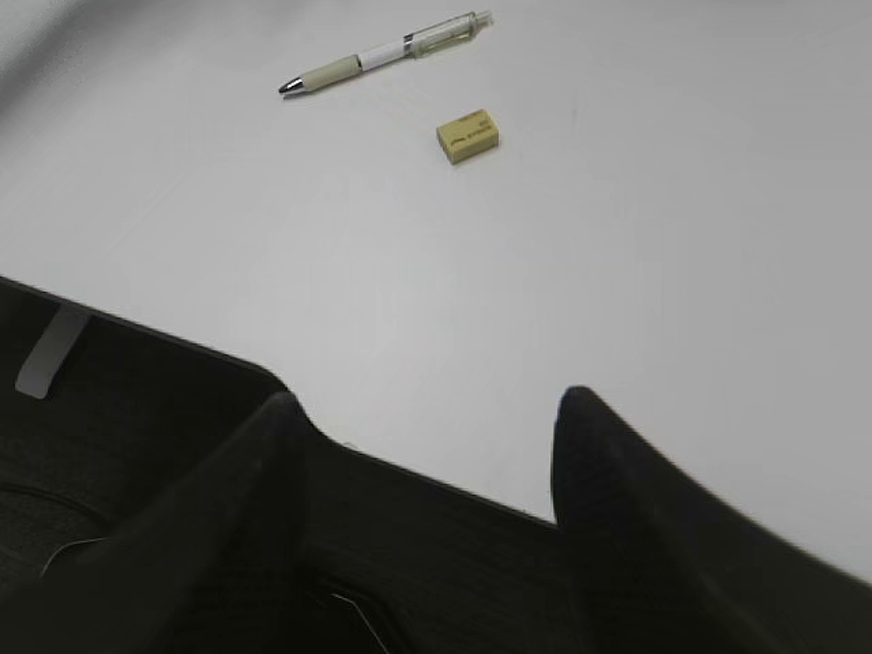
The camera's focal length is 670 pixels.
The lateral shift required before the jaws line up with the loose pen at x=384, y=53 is 2.3 centimeters left.
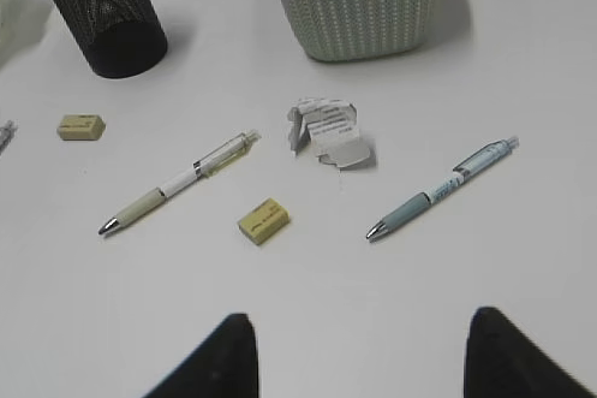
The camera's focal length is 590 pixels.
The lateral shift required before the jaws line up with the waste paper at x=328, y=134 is 2.0 centimeters left.
